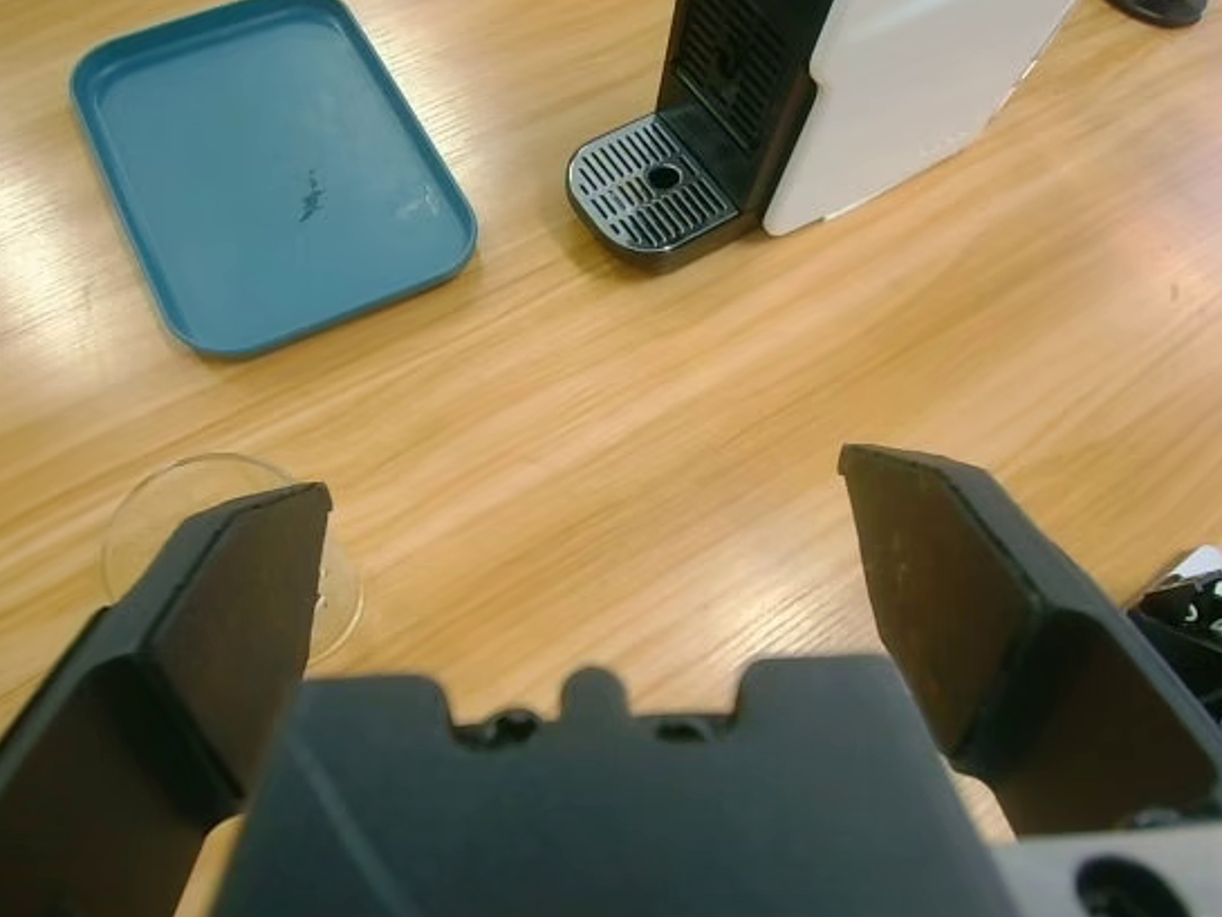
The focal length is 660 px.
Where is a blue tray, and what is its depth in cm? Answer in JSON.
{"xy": [288, 200], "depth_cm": 37.5}
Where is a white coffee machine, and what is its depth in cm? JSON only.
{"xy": [826, 75], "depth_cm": 28.7}
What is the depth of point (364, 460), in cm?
33.5
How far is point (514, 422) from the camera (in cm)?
34.8
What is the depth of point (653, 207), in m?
0.365
